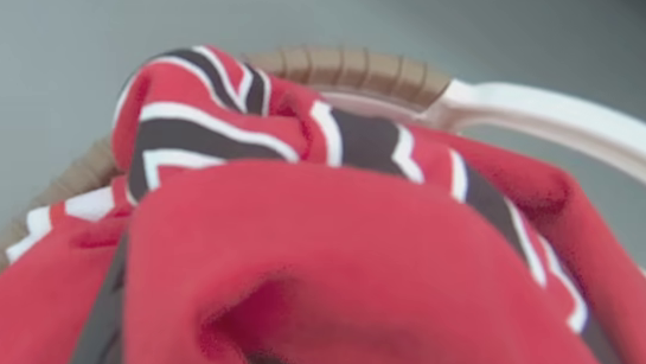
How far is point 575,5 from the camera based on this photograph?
384 mm

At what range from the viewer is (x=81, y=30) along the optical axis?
30.7cm

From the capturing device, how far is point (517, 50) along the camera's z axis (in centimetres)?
36.8

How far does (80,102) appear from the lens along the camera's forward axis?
293 millimetres

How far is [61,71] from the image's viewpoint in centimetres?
29.5

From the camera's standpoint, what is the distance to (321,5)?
1.149 ft

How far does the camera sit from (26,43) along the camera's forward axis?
294 millimetres

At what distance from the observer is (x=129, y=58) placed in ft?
1.016
